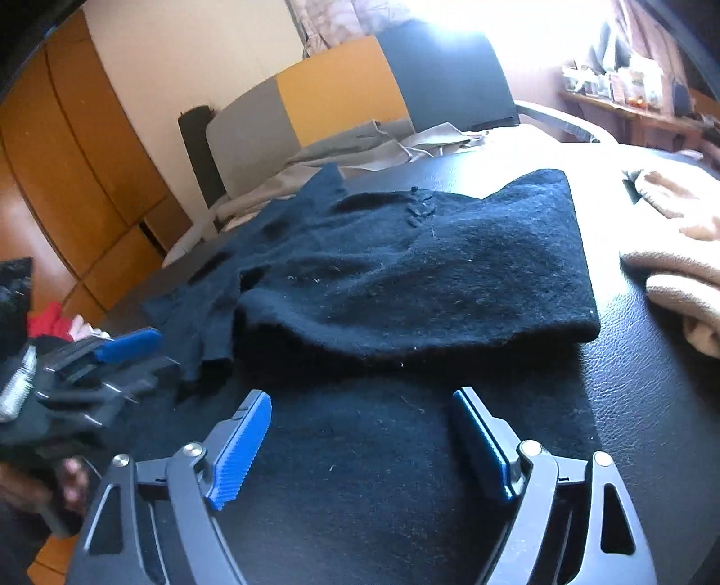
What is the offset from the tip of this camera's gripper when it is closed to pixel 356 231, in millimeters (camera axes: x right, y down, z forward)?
(-4, -109, 108)

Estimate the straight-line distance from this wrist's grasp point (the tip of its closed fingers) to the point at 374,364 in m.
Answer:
0.01

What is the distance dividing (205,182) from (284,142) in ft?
1.52

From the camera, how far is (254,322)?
153 mm

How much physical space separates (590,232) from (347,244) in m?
0.21

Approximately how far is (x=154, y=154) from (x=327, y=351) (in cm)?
169.8

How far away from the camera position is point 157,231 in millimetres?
1105

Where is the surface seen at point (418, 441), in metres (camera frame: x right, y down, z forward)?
(0.025, 0.053, 0.106)

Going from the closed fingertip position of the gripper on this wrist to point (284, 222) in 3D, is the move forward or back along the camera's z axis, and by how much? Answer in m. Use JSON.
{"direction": "forward", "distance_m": 0.169}

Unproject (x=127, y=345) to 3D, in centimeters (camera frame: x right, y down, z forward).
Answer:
(-15.0, 2.0, 13.1)

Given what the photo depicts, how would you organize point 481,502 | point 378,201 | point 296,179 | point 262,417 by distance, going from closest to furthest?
point 481,502 → point 262,417 → point 378,201 → point 296,179

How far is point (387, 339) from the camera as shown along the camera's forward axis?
0.437ft

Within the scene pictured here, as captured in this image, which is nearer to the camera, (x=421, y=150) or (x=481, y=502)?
(x=481, y=502)

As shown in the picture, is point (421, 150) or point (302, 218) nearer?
point (302, 218)

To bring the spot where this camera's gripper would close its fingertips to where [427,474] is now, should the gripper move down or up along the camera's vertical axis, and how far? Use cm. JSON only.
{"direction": "down", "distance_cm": 2.7}

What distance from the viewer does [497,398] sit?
0.10m

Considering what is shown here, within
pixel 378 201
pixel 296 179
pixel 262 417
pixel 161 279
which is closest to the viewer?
pixel 262 417

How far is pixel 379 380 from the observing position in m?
0.13

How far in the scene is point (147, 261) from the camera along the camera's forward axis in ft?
3.40

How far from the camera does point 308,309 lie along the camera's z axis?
0.16m

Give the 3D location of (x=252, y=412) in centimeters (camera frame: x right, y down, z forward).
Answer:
(-4.0, 3.7, 9.4)

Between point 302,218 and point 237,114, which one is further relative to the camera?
point 237,114

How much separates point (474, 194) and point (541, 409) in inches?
9.06

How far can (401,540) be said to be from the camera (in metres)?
0.08

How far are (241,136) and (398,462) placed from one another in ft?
3.76

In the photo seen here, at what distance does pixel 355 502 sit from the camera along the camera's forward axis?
0.09m

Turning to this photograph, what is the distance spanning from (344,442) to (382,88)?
0.97 metres
